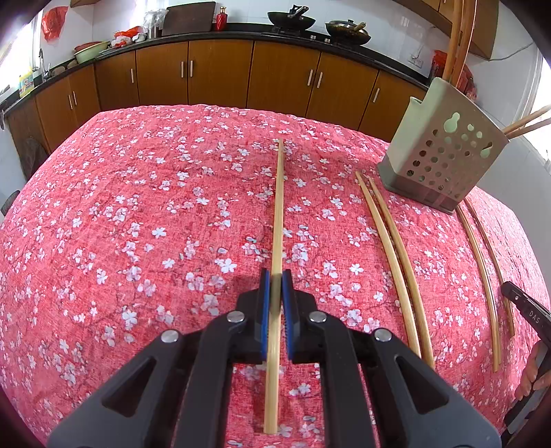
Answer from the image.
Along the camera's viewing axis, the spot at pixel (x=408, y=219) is 0.187 meters out.
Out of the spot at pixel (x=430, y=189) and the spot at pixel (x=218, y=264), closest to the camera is the spot at pixel (x=218, y=264).
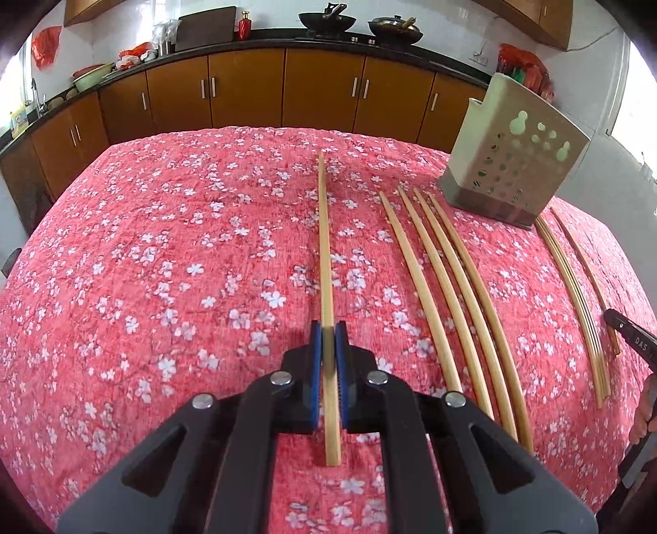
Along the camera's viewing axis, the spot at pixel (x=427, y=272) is 0.162 meters out.
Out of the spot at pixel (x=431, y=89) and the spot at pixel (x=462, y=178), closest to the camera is the spot at pixel (x=462, y=178).
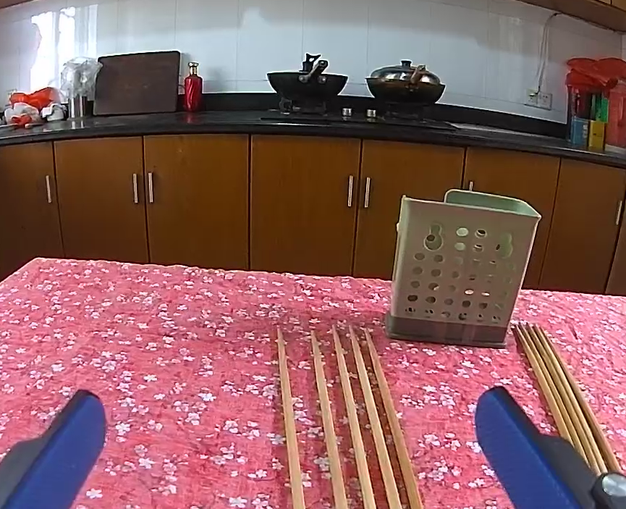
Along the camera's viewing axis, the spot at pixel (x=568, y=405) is 0.315 meters out.
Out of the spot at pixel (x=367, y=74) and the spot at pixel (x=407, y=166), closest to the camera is the spot at pixel (x=407, y=166).
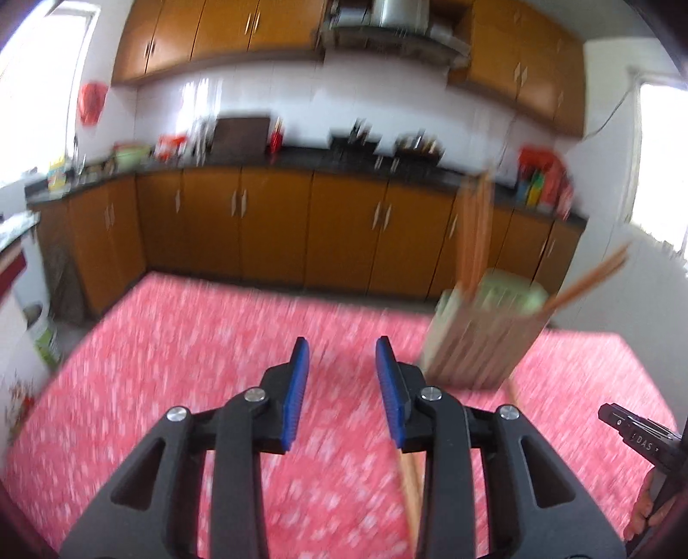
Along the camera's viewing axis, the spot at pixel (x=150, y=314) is 0.332 meters out.
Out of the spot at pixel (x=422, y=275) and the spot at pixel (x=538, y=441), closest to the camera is the spot at pixel (x=538, y=441).
